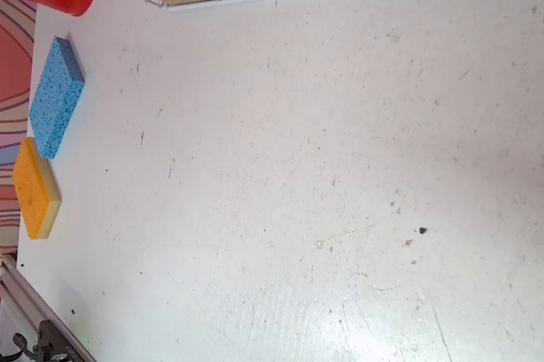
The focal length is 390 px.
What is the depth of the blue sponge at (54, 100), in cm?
47.1
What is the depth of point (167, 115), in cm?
34.2
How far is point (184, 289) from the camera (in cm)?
32.4
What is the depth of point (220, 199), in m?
0.30
